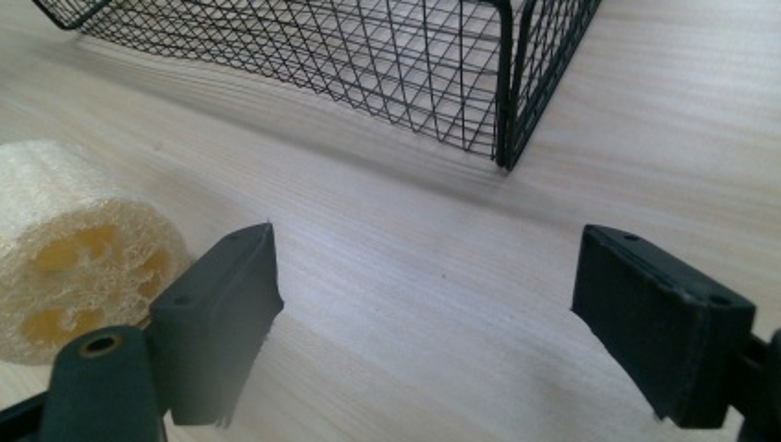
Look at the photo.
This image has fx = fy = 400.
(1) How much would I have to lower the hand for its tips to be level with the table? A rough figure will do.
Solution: 0.04 meters
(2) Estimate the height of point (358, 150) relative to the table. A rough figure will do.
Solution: 0.00 meters
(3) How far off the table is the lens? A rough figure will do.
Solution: 0.14 meters
